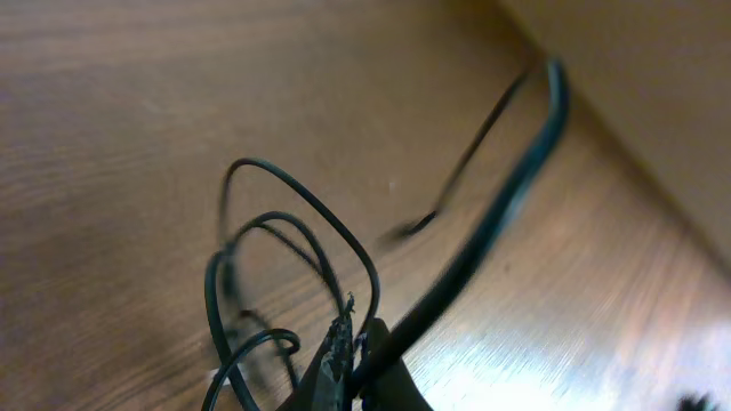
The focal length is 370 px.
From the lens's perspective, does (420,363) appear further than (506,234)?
No

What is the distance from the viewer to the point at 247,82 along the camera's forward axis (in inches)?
14.39

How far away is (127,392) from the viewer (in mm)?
217

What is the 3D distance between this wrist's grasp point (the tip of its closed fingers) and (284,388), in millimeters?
191

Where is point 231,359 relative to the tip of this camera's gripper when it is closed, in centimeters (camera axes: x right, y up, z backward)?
(-9.0, -6.9, -15.2)

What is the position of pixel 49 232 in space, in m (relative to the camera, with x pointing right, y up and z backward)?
(-0.205, -0.017, -0.238)

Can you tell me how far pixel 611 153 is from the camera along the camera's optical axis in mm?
650

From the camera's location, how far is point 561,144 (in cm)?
58.5

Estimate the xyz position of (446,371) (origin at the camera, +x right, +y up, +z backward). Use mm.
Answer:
(68, -140, -312)

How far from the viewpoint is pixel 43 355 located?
0.209 meters

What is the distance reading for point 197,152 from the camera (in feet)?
1.009

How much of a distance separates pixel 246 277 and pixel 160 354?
72 mm

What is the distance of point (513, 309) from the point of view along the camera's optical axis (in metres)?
0.377

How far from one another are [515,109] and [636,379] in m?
0.387

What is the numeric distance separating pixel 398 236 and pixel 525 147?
28.9 centimetres

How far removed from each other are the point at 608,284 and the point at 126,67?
580 mm

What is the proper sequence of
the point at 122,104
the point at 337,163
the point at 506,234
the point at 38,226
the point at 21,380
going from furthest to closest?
the point at 506,234, the point at 337,163, the point at 122,104, the point at 38,226, the point at 21,380

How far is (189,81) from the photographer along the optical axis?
33.7cm

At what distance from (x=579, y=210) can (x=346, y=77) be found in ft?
1.210

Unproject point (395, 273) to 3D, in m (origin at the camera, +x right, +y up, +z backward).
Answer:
(0.027, -0.061, -0.336)

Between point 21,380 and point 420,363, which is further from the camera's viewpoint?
point 420,363

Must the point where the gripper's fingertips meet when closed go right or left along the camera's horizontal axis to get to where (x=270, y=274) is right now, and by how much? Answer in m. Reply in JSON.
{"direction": "left", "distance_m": 0.073}

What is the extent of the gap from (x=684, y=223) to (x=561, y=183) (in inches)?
12.39

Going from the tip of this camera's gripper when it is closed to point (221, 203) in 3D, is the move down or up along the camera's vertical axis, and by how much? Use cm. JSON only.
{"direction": "up", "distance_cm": 3.6}

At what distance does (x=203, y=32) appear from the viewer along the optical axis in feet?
1.221

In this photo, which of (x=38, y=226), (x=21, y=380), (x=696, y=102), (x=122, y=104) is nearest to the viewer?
(x=21, y=380)
